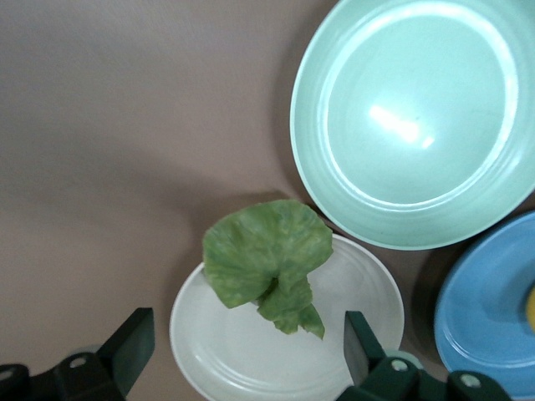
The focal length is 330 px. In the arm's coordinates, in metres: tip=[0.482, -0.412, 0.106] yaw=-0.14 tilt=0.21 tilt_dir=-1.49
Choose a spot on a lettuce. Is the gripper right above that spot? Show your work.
Lettuce: at (268, 259)
Going straight down, the gripper lands at: (250, 262)
Gap right in the image ≈ 0.013 m
Gap up in the image ≈ 0.002 m
Image right, in the arm's axes = (cos(yaw), sin(yaw)) = (cos(-0.14), sin(-0.14)) = (0.990, -0.140)
Image up, in the arm's axes = (-sin(yaw), cos(yaw)) = (0.140, 0.990)
Move = gap right × image right + gap up × image up = 0.013 × (0.990, -0.140) + 0.002 × (0.140, 0.990) = (0.013, 0.000) m
New position = tip + move = (0.482, -0.412) + (0.013, 0.000) = (0.495, -0.412) m
Length of the move = √(0.013² + 0.000²) = 0.013 m
Lined up (within 0.02 m)? 0.013 < 0.02, so yes
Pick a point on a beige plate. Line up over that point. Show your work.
Beige plate: at (359, 292)
Going straight down, the gripper lands at: (250, 262)
Gap right in the image ≈ 0.092 m
Gap up in the image ≈ -0.049 m
Image right, in the arm's axes = (cos(yaw), sin(yaw)) = (cos(-0.14), sin(-0.14)) = (0.990, -0.140)
Image up, in the arm's axes = (-sin(yaw), cos(yaw)) = (0.140, 0.990)
Move = gap right × image right + gap up × image up = 0.092 × (0.990, -0.140) + (-0.049) × (0.140, 0.990) = (0.084, -0.061) m
New position = tip + move = (0.482, -0.412) + (0.084, -0.061) = (0.566, -0.473) m
Length of the move = √(0.084² + (-0.061)²) = 0.104 m
Lined up already (within 0.02 m)? 0.104 ≥ 0.02, so no
